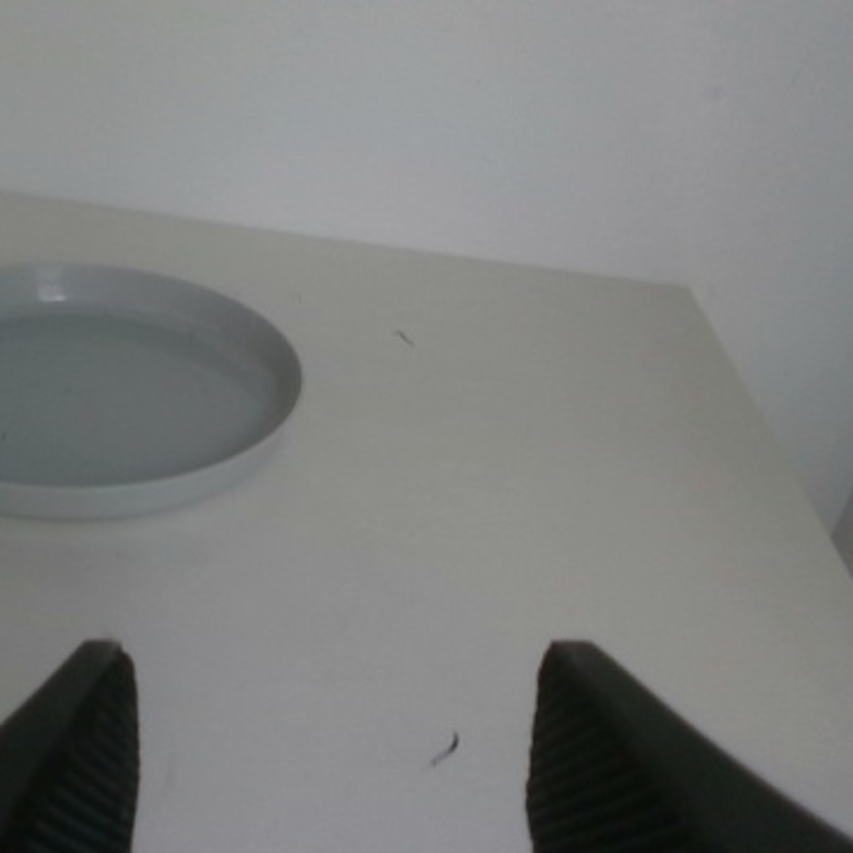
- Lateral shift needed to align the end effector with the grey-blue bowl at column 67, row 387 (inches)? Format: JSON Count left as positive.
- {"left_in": 3.9}
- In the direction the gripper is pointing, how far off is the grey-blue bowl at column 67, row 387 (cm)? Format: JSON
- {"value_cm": 32.7}
